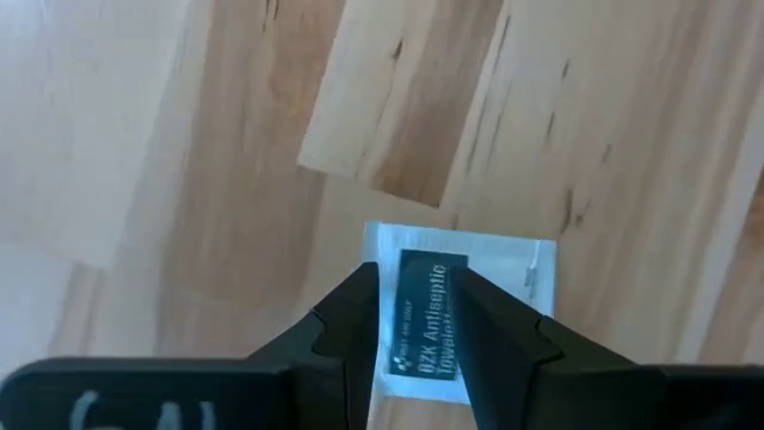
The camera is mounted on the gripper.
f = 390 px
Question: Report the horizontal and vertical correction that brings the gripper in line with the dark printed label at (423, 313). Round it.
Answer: right: 0 cm and down: 1 cm

